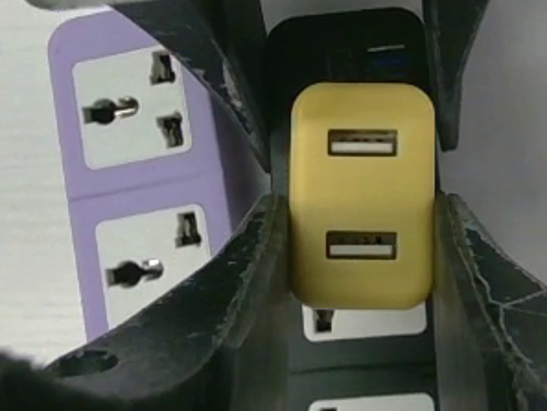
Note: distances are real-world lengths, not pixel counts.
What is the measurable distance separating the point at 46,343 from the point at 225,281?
0.20 m

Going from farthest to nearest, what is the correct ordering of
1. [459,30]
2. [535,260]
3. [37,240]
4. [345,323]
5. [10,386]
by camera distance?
[37,240] > [535,260] > [345,323] > [459,30] > [10,386]

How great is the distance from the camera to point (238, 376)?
0.250 ft

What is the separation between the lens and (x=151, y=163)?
24.4 centimetres

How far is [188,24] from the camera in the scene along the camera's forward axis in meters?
0.19

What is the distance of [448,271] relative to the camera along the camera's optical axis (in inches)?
4.25

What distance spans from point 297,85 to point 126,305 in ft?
0.27

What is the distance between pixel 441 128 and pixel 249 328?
153 millimetres

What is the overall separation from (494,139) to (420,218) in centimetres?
12.6

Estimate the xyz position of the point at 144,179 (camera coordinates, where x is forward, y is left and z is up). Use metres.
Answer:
(0.245, 0.038, 0.008)

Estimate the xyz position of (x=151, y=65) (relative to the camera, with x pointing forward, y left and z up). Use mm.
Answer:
(245, 36, 43)

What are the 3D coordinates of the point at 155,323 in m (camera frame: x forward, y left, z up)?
(0.091, 0.012, -0.013)

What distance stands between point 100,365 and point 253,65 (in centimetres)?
15.7

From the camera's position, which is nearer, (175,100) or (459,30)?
(459,30)

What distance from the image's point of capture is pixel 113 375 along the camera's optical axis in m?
0.07

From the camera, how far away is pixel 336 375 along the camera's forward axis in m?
0.22

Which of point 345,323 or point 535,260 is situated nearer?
point 345,323

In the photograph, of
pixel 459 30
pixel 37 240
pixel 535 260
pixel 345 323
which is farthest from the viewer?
pixel 37 240

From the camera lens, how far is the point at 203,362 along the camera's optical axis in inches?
3.01

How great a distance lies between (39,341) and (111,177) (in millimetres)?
71

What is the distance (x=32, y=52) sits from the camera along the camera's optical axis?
0.28 m

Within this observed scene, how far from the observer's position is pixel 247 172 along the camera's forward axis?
0.844 ft
